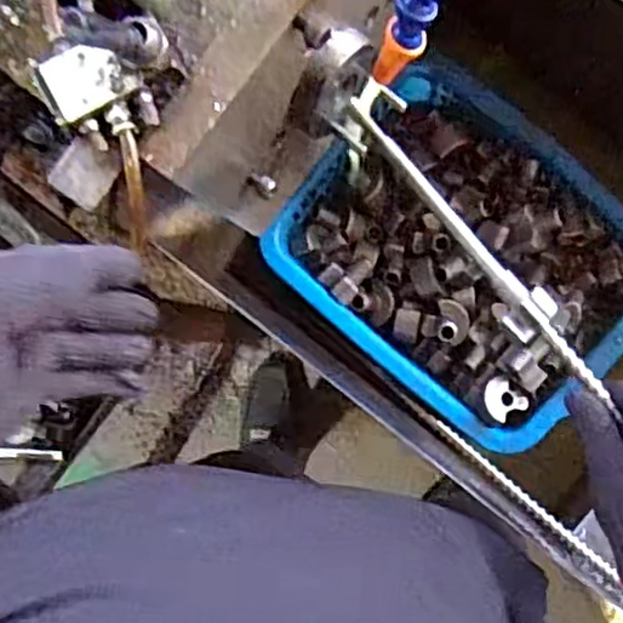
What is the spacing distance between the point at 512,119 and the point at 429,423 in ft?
0.977

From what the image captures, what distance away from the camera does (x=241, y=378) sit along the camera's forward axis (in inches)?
53.70

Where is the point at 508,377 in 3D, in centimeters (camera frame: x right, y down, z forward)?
(18.2, 6.1, 67.2)

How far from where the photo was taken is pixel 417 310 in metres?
0.718

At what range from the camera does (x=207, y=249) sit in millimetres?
734

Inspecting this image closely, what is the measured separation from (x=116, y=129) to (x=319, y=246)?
0.272m

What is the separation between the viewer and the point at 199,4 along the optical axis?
1.667ft

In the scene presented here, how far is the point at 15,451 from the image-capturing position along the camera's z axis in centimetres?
98.5

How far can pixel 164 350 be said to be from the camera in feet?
4.555

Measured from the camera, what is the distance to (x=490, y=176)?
0.713m

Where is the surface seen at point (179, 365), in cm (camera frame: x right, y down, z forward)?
(-22.3, 10.4, 140.4)

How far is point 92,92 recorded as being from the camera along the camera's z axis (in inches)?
19.45

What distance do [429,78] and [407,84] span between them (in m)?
0.021

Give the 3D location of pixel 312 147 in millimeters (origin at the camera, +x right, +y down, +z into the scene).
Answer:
(6, -130, 654)

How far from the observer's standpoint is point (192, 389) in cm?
140.4
